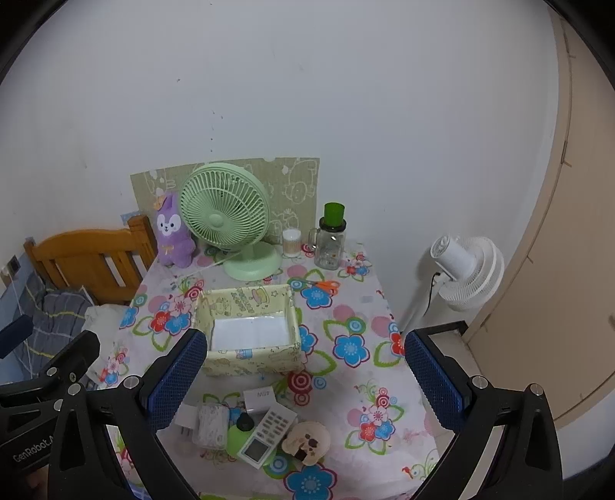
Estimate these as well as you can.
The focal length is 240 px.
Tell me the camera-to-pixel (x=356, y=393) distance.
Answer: 397 millimetres
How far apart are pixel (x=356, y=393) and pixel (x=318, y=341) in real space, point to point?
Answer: 142 millimetres
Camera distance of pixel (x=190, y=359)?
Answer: 91 millimetres
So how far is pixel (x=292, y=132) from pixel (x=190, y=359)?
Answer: 612 millimetres
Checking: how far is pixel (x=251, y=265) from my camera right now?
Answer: 650 millimetres
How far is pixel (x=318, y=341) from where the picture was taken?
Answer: 492 millimetres
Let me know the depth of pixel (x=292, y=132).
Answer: 561 millimetres
